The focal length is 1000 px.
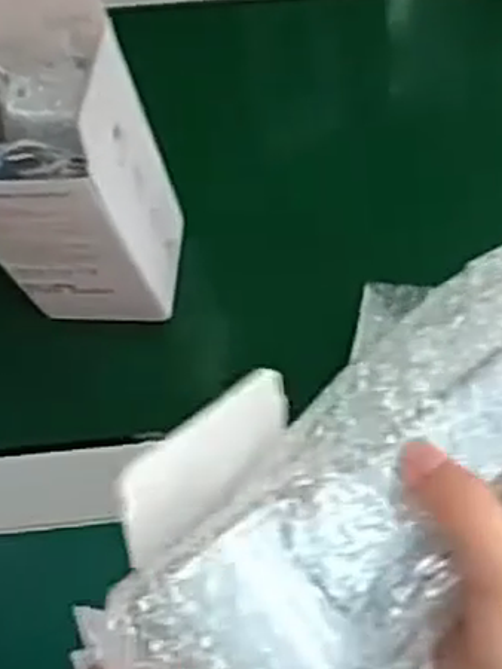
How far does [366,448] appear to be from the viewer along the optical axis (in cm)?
32.4

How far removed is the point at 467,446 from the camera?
31.8 cm

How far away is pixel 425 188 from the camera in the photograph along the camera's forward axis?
835mm

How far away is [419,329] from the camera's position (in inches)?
12.82

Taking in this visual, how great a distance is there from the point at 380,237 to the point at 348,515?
1.803 ft

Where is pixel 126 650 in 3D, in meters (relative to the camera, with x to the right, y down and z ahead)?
(-0.036, 0.095, 0.322)

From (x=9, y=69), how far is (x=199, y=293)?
348 mm

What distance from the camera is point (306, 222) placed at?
829 millimetres

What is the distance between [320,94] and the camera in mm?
793

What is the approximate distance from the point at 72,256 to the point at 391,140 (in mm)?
373

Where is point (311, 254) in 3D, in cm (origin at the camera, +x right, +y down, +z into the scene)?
(5.1, -6.7, 83.6)

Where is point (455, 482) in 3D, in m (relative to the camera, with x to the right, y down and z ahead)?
(0.062, 0.045, 0.303)

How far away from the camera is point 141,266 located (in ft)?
1.807

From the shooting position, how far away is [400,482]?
1.049 feet

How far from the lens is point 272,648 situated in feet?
1.008
